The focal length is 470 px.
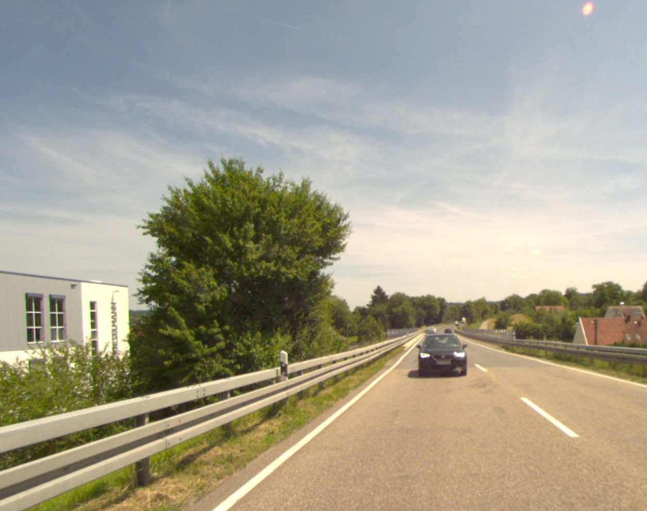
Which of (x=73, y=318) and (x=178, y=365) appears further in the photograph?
(x=73, y=318)

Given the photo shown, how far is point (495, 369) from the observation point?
17937 millimetres

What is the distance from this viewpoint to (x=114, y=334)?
228 ft

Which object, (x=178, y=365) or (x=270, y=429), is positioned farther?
(x=178, y=365)

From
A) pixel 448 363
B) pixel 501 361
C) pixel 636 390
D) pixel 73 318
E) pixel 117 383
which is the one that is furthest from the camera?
pixel 73 318

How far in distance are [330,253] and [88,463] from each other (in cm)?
2124

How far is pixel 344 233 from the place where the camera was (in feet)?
78.3

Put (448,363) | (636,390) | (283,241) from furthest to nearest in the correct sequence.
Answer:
1. (283,241)
2. (448,363)
3. (636,390)

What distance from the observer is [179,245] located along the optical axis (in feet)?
69.9

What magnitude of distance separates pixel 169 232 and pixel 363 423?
18121 mm

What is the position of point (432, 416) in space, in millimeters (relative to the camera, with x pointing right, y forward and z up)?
(2127, 8683, -3124)

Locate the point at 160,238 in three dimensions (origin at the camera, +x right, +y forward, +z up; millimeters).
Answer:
(-6250, 21537, 505)

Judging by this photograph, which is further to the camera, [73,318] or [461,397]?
[73,318]

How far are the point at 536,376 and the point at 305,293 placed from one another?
12078 mm

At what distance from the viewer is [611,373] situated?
1449cm

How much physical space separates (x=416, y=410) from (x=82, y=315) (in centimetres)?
6303

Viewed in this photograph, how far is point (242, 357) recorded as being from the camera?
18519mm

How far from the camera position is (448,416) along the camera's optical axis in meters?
8.48

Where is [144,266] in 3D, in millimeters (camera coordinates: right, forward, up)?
(-7676, 23857, -717)

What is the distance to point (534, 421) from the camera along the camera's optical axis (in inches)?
296

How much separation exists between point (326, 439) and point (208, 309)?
1222cm

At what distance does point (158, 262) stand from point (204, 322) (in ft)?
8.98

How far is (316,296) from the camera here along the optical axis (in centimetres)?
2571
